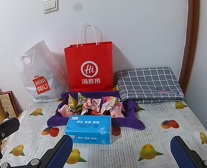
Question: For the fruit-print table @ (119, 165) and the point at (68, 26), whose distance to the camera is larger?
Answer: the point at (68, 26)

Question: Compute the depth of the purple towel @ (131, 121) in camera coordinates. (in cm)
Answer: ~43.2 centimeters

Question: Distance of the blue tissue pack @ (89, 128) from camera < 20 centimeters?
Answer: no

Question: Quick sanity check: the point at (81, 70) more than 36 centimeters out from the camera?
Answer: yes

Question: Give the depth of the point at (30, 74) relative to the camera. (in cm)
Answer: ~56.1 centimeters

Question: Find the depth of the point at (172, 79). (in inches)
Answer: ~25.1 inches

